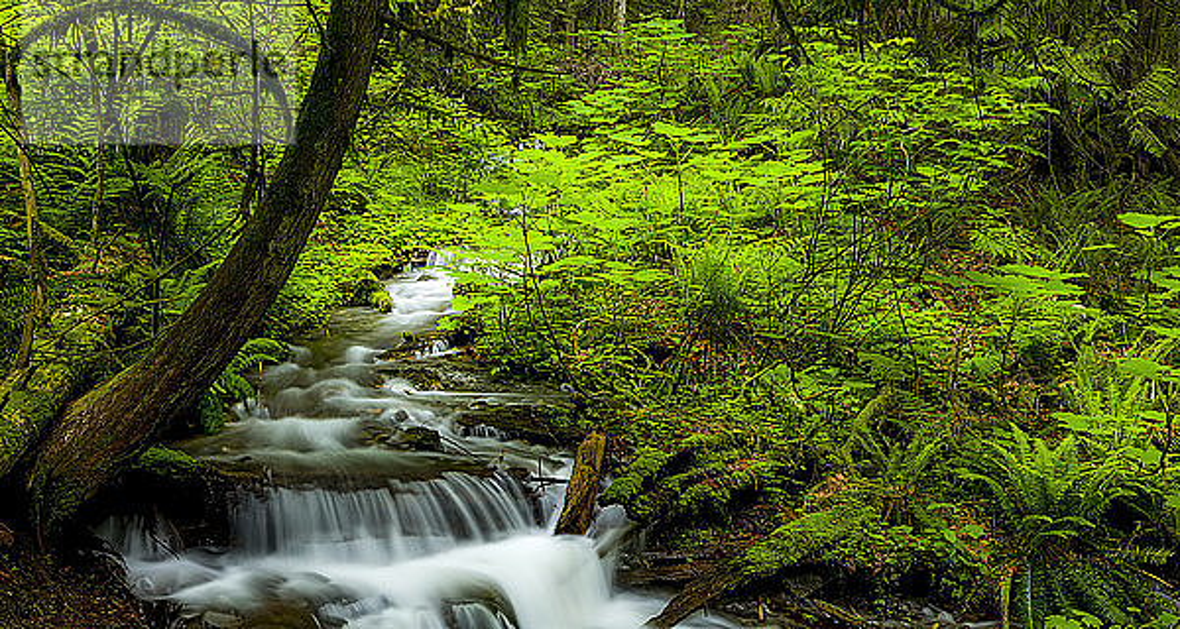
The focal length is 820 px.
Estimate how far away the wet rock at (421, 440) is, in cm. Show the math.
Opposite edges: (400, 437), (441, 439)
True size: about 28.1 cm
Size in the image = sqrt((441 - 400)^2 + (439 - 437)^2) = 41 px
Depth = focal length * true size / size in the image = 820 * 28.1 / 41 = 562.0 cm
